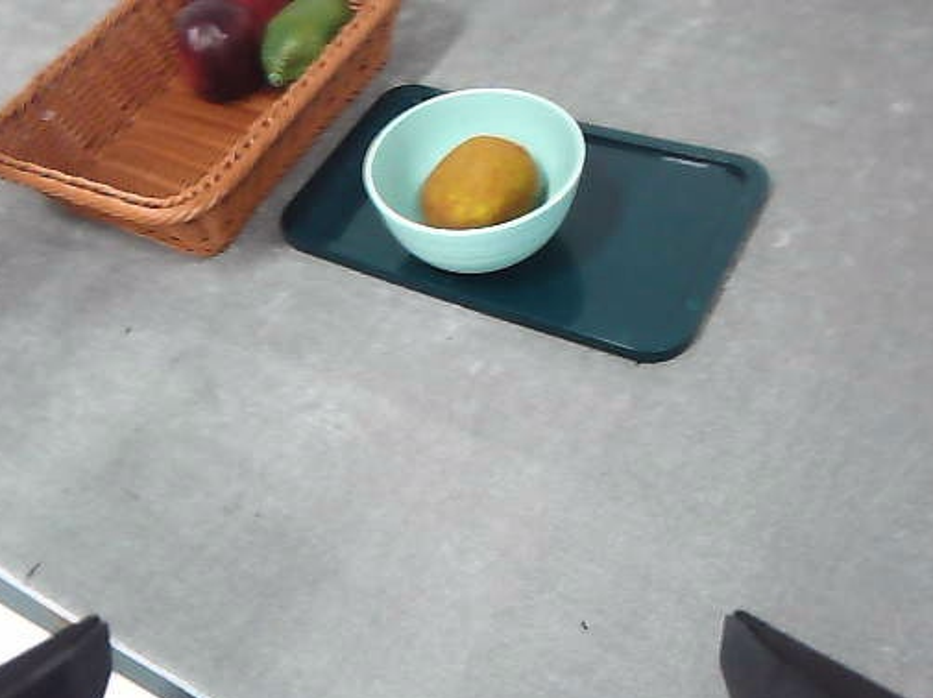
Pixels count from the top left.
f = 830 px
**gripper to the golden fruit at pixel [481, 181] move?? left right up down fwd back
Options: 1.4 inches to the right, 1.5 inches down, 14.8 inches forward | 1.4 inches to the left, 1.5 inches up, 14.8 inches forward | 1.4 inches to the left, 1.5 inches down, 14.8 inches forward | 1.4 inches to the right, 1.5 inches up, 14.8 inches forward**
1.4 inches to the right, 1.5 inches up, 14.8 inches forward

